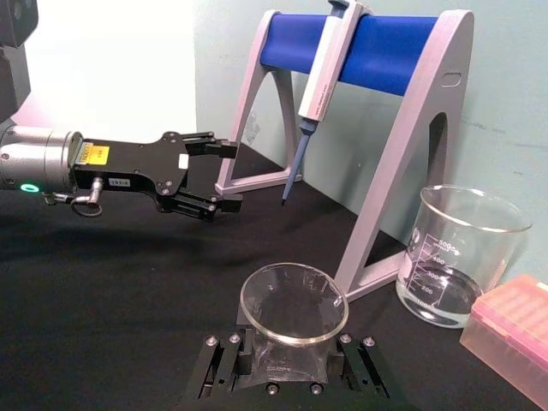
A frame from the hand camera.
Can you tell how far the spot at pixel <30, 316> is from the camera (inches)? 11.9 inches.
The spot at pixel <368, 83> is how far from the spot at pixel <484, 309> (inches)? 9.2 inches.
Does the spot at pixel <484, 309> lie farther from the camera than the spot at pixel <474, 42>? No.
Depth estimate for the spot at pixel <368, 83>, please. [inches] 13.1 inches.
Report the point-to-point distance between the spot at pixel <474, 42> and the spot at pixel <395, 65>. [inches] 4.1 inches.
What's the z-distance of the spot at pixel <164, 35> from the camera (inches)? 35.8 inches.
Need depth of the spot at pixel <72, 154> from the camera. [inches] 11.4 inches.
